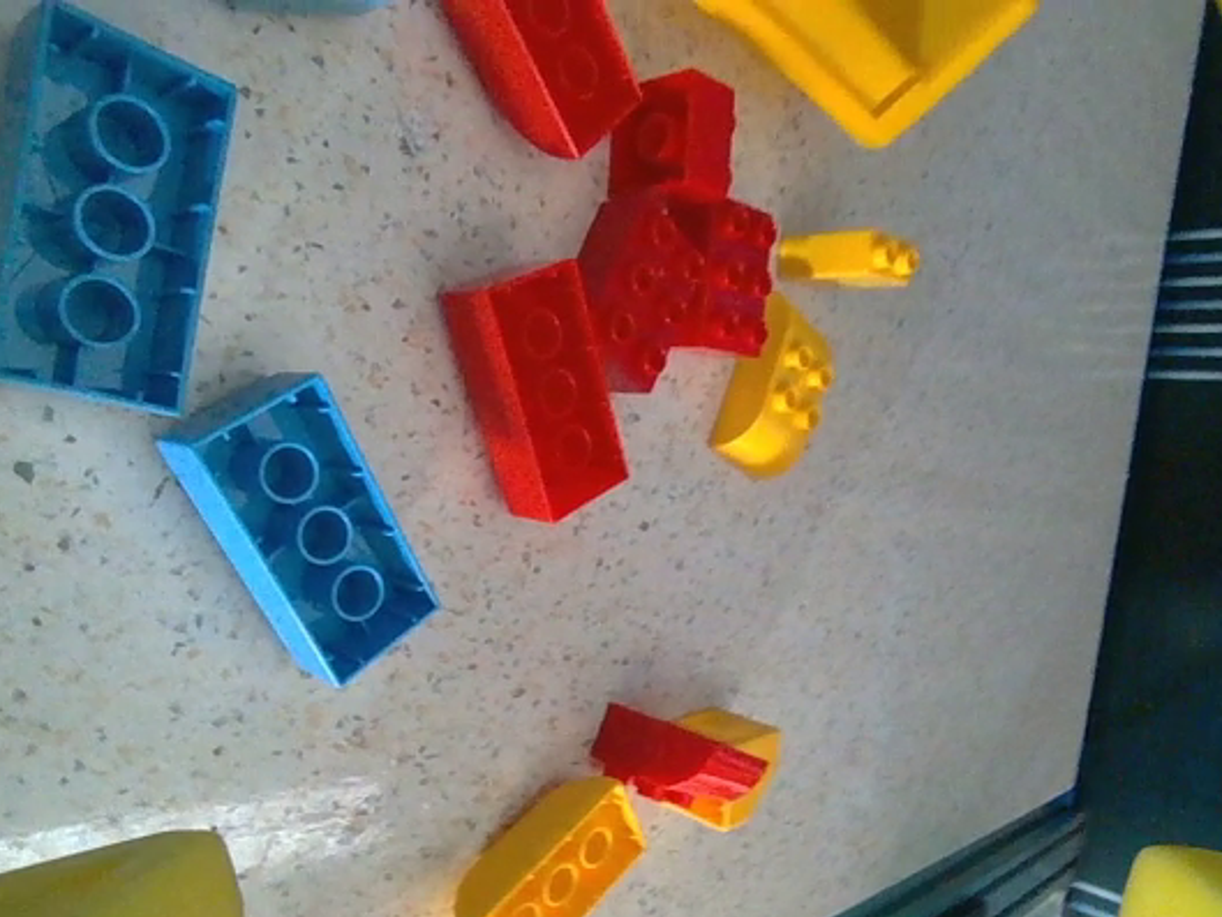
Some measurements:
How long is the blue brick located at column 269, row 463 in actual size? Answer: 6.5 cm
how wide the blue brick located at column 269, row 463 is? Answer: 3.4 cm
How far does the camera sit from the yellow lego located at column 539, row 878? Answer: 26.4 cm
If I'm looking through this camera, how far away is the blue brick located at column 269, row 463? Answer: 19.3 cm
